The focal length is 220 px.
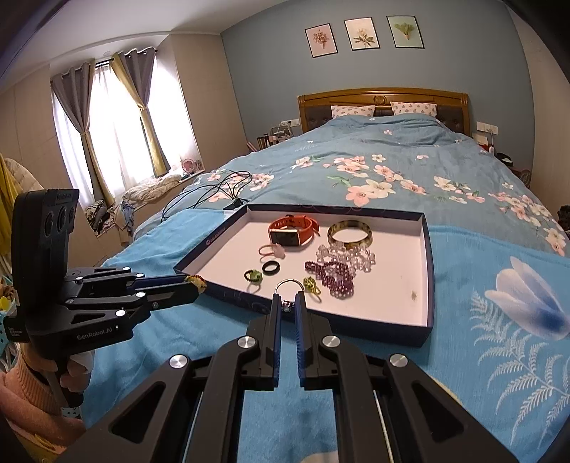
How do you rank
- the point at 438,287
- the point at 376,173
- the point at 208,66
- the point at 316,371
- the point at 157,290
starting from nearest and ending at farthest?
the point at 316,371
the point at 157,290
the point at 438,287
the point at 376,173
the point at 208,66

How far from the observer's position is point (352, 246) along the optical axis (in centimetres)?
26.9

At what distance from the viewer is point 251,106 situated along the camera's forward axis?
2438mm

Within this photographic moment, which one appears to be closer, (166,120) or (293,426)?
(293,426)

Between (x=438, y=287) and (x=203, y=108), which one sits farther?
(x=203, y=108)

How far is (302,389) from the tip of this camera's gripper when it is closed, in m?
0.08

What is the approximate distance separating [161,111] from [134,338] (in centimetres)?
275.0

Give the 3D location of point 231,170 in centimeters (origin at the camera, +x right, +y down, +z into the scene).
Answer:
(-30.9, -43.4, 116.5)

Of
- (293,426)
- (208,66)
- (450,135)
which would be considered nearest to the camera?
(293,426)

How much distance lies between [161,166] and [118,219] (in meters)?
0.89

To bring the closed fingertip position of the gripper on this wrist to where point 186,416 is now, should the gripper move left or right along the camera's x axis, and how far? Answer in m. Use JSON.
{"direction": "left", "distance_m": 0.032}

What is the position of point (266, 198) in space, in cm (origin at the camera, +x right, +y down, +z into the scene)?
(-5.6, -13.8, 61.6)

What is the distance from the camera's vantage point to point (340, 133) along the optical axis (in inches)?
57.62

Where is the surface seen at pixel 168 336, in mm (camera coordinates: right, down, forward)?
(-135, 103, 210)

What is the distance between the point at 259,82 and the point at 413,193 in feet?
8.56

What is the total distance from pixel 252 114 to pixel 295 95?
711 mm

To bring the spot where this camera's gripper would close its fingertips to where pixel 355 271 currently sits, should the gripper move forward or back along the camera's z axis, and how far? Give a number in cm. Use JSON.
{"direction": "forward", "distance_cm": 11.3}

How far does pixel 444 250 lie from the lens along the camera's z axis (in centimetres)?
22.8

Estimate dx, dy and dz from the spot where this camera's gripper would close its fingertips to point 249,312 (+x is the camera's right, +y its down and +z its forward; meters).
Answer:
(-0.040, 0.034, 0.095)

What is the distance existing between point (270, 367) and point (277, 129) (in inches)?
110.65

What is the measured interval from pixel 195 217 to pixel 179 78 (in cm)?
240.7

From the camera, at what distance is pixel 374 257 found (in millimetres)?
245

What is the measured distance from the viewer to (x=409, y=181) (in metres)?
0.62

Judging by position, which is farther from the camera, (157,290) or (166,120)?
(166,120)

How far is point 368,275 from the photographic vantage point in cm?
23.3

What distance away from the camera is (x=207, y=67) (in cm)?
191.1

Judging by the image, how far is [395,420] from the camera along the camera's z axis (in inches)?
1.69
